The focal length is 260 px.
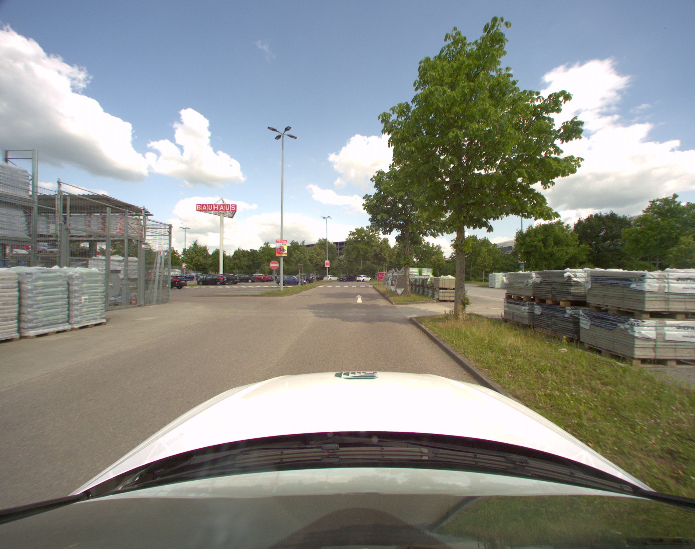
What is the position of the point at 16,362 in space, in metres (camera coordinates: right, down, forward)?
(-5.65, 1.49, 4.37)

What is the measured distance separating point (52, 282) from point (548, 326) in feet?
38.1

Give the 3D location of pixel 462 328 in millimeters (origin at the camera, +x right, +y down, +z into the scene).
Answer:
(2540, 1259, 5985)

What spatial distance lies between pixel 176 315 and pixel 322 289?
16705 mm

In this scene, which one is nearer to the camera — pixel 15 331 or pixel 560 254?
pixel 15 331

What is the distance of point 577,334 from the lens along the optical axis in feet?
15.9

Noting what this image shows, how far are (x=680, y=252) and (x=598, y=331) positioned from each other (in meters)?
43.6

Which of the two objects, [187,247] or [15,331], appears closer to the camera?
[15,331]

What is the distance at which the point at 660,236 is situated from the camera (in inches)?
1594

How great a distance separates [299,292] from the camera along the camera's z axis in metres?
20.9

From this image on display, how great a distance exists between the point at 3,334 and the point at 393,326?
8.88 metres

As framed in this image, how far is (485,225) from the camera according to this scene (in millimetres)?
7653

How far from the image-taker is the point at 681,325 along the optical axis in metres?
3.88

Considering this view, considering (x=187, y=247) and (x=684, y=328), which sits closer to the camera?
(x=684, y=328)

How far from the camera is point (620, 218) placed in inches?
2515

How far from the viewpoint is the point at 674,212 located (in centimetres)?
4181

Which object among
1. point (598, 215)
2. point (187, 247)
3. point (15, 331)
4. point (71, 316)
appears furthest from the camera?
point (598, 215)

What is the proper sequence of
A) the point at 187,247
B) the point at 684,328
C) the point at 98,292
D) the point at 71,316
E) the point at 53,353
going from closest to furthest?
the point at 684,328, the point at 53,353, the point at 71,316, the point at 98,292, the point at 187,247

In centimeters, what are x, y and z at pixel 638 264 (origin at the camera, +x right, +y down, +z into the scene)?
(7437, -220, 6771)

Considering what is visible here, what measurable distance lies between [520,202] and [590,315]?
112 inches

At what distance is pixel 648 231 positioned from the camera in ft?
140

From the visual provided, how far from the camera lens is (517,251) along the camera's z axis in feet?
94.3

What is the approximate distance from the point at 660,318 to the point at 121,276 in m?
16.0
